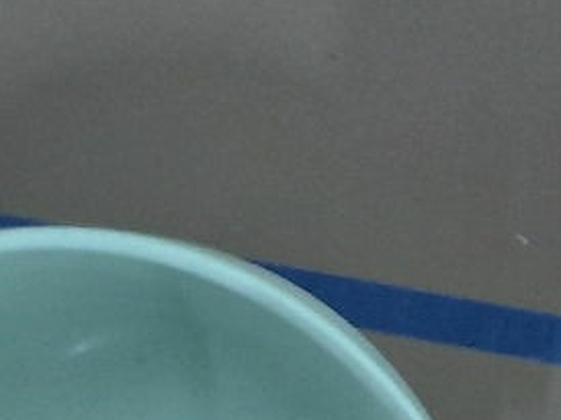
depth to the surface at (134, 54) - 196 mm.
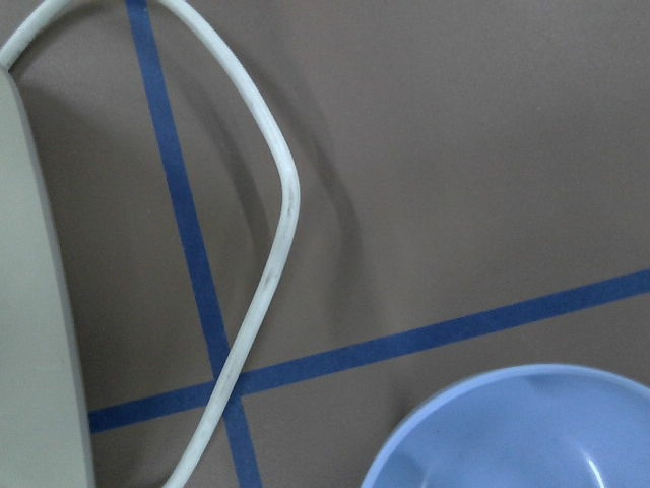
depth to the surface at (554, 34) - 212 mm.
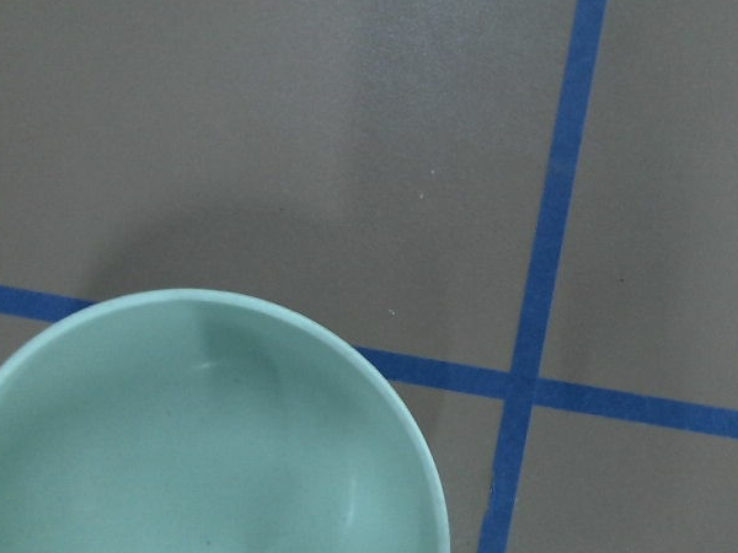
depth to the surface at (609, 204) - 197 mm.
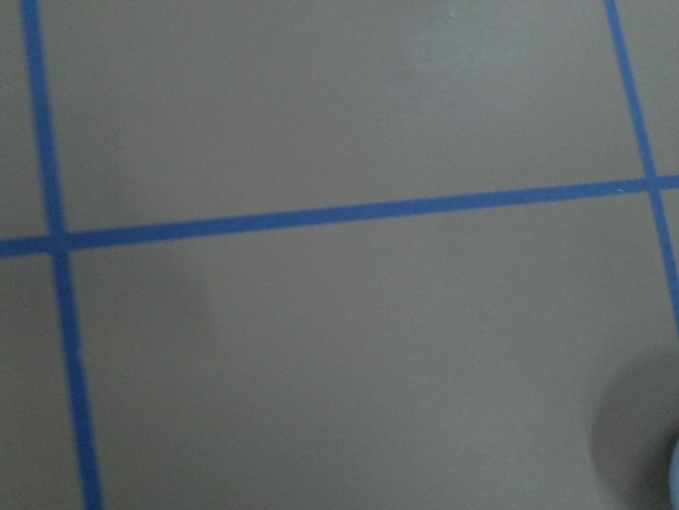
depth to the surface at (193, 92) - 307 mm.
